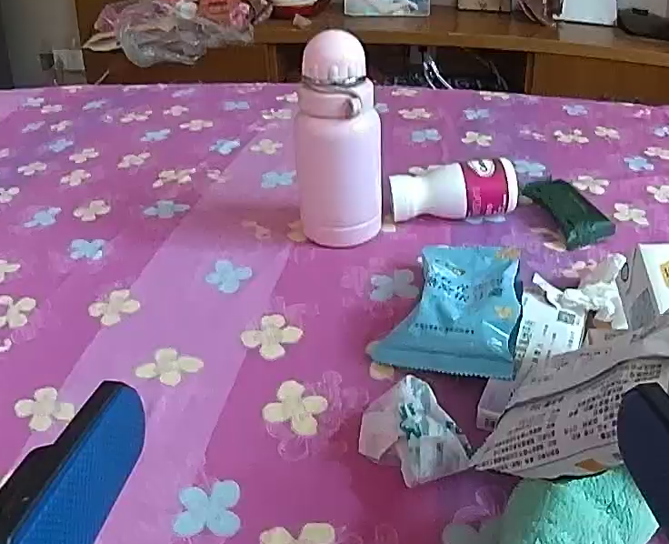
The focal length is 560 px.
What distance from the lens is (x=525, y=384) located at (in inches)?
10.22

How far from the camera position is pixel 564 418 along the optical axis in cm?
21.3

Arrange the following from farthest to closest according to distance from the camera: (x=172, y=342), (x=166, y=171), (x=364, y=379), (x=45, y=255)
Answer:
(x=166, y=171), (x=45, y=255), (x=172, y=342), (x=364, y=379)

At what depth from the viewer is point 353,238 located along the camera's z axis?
1.481 feet

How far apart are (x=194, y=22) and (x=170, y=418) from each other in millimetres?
1310

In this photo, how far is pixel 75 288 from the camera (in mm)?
425

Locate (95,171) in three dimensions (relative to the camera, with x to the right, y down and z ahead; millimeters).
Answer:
(-284, -114, 611)

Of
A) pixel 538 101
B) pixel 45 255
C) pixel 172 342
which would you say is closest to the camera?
pixel 172 342

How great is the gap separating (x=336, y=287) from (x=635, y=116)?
572 mm

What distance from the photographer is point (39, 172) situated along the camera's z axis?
61.6 cm

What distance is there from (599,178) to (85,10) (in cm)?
190.0

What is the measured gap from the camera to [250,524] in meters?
0.259

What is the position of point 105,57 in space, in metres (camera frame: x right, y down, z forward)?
(-0.821, -0.736, 1.753)

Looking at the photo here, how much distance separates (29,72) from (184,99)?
5.361ft

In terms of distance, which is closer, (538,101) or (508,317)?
(508,317)

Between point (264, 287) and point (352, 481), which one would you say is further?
point (264, 287)

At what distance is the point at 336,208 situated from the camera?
437 mm

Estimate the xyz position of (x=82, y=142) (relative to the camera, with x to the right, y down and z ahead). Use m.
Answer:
(-0.346, -0.169, 0.691)

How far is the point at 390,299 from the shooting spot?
1.312 feet

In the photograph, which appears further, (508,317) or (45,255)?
(45,255)

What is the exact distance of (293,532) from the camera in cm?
25.5

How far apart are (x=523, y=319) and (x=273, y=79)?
131.0cm

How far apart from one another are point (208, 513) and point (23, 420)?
0.478 ft
